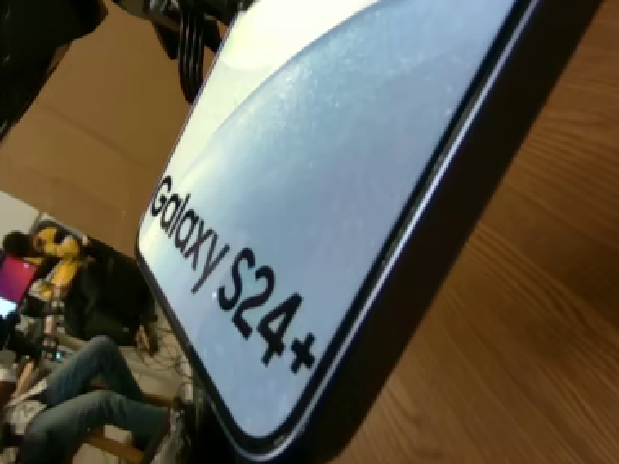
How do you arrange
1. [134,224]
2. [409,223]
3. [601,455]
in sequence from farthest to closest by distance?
[134,224] → [601,455] → [409,223]

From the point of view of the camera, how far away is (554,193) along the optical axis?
486 millimetres

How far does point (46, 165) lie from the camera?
0.775m

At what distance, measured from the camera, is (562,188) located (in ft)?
1.579

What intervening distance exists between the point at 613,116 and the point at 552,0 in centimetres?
49.0

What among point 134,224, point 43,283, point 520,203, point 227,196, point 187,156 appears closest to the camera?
point 227,196

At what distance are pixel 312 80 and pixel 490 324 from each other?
438mm

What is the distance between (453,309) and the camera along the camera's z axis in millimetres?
511

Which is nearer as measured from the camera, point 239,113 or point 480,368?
point 239,113

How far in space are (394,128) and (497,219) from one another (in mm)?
496

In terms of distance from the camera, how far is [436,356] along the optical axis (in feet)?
1.641

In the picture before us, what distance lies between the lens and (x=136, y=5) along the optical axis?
0.189m

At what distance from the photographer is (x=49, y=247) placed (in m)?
3.678

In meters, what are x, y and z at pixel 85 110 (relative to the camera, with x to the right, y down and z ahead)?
(-0.338, -0.185, 0.765)

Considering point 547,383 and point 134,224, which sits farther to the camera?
point 134,224

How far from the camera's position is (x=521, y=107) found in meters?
0.049

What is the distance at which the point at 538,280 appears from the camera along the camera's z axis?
45.8 centimetres

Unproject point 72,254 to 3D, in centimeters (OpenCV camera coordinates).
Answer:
(-161.4, 14.9, 343.2)

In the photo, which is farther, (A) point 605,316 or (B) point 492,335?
(B) point 492,335

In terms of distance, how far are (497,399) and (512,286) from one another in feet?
0.316

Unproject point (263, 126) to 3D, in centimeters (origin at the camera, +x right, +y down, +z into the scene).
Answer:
(-0.7, -1.6, 7.9)

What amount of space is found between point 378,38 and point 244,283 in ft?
0.109

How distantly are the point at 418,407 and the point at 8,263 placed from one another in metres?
2.987
